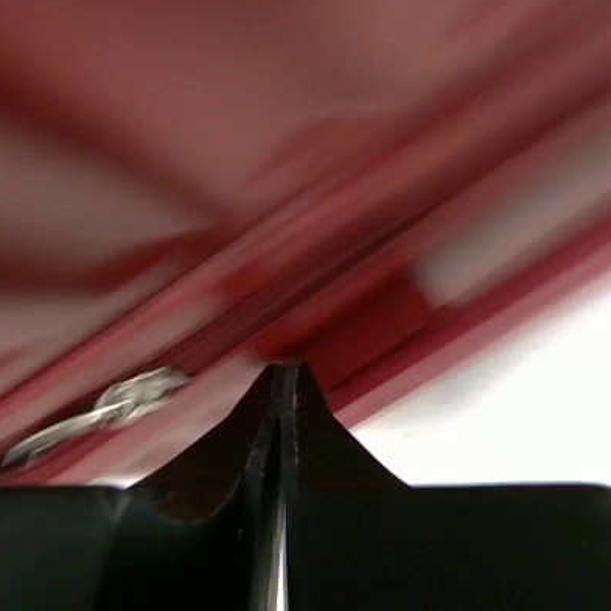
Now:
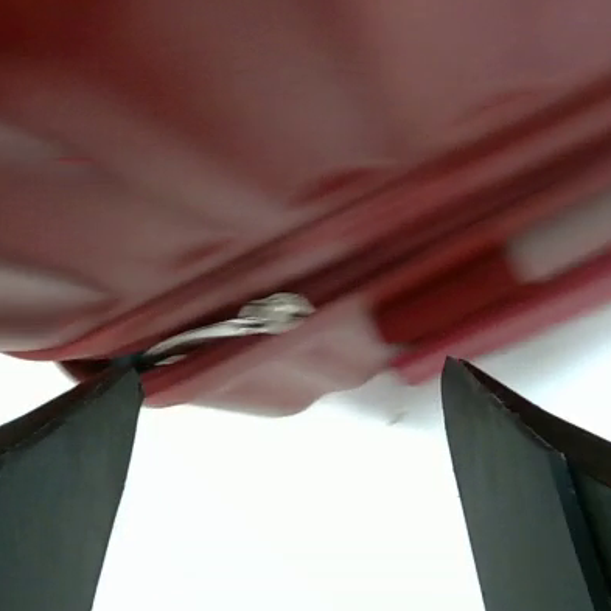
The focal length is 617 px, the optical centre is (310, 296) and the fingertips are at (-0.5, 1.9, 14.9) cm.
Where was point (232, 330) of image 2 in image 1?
[94, 419]
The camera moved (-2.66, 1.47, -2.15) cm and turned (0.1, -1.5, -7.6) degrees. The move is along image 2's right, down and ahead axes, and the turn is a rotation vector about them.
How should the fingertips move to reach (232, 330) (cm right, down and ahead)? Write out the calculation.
Match in image 1: (94, 419)
Lens distortion: small
Corrected for the turn = (94, 419) rotated by (-0.1, 1.5, 7.6) degrees = (98, 391)
Disparity in x = 98 − 232 = -134 px
Pixels from centre = 98 − 310 = -212 px
Depth = (focal length × move right − pixels from centre × move ahead) ÷ disparity = (617 × (-2.66) − (-212) × (-2.15)) ÷ (-134) = (-1641.22 − 455.8) ÷ (-134) = -2097.02 ÷ (-134) = 15.6 cm
Right of the camera = (x − centre x) × depth ÷ focal length = (232 − 310) × 15.6 ÷ 617 = -2.0 cm
Down from the camera = (y − centre y) × depth ÷ focal length = (330 − 296) × 15.6 ÷ 617 = 0.9 cm
Offset = (right, down, depth) − fingertips = (-2.0, 0.9, 15.6) − (-0.5, 1.9, 14.9) = (-1.5, -1.0, 0.7) cm
Between the fingers? maybe
